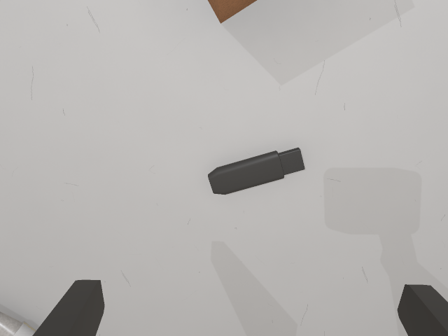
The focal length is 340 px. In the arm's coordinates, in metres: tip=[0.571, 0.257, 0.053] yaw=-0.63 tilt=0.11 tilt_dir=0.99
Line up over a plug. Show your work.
Plug: at (254, 171)
Going straight down, the gripper lands at: (239, 186)
Gap right in the picture ≈ 0.009 m
Gap up in the picture ≈ 0.009 m
Picture right, in the arm's axes = (cos(yaw), sin(yaw)) = (cos(-0.63), sin(-0.63)) = (0.808, -0.589)
Picture up, in the arm's axes = (-sin(yaw), cos(yaw)) = (0.589, 0.808)
Move = gap right · picture right + gap up · picture up = 0.009 · (0.808, -0.589) + 0.009 · (0.589, 0.808) = (0.013, 0.002) m
Goal = tip + move = (0.571, 0.257) + (0.013, 0.002) = (0.584, 0.259) m
Distance to move = √(0.013² + 0.002²) = 0.013 m
Lined up before moving (within 0.02 m)? 0.013 < 0.02, so yes
